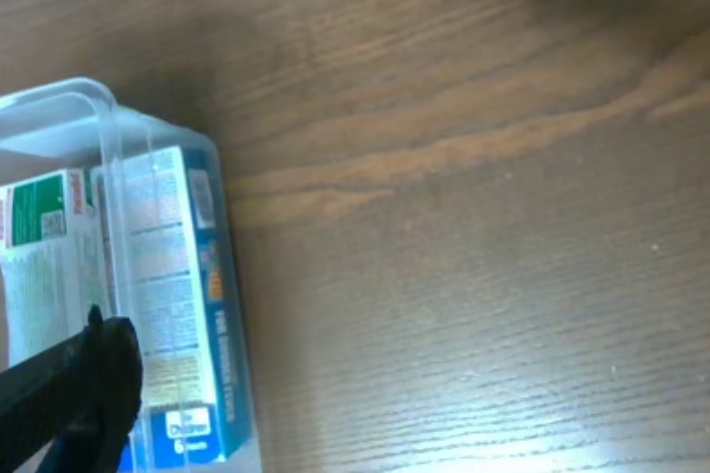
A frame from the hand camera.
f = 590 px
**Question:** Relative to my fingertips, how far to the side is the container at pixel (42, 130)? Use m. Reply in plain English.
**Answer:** Measured left/right from the fingertips, the container sits 0.200 meters left.

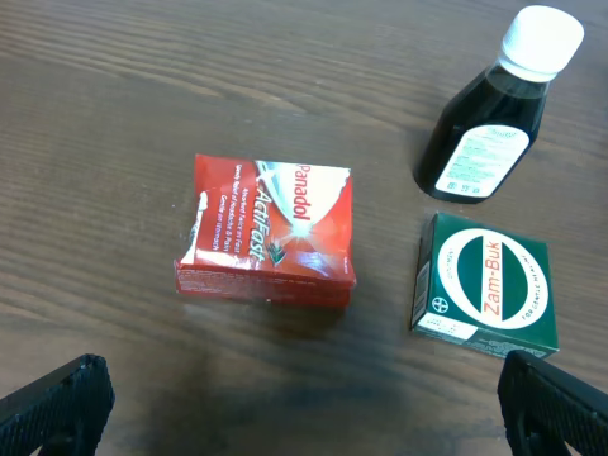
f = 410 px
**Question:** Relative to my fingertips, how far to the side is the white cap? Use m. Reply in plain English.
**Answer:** Measured left/right from the fingertips, the white cap sits 0.109 meters right.

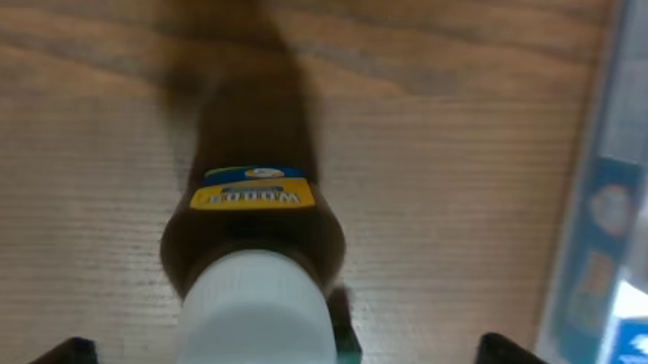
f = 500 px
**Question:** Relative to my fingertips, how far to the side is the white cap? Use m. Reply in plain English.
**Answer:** Measured left/right from the fingertips, the white cap sits 0.002 meters left.

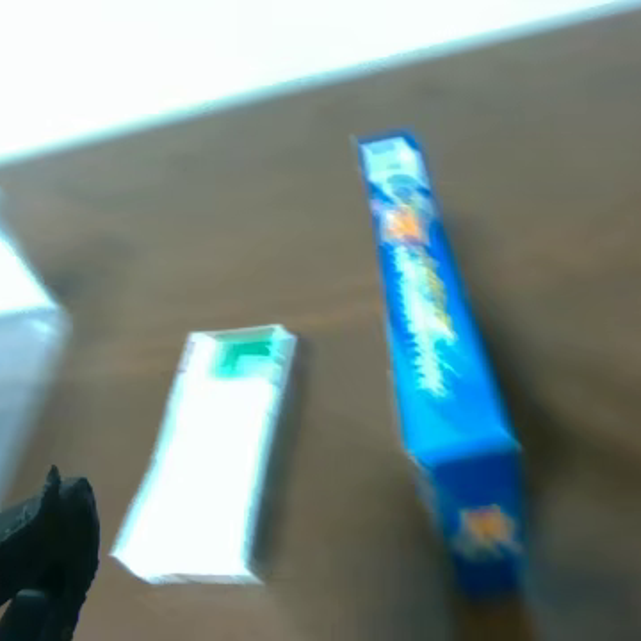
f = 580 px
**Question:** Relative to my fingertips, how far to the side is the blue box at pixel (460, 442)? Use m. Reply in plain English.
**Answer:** Measured left/right from the fingertips, the blue box sits 0.020 meters right.

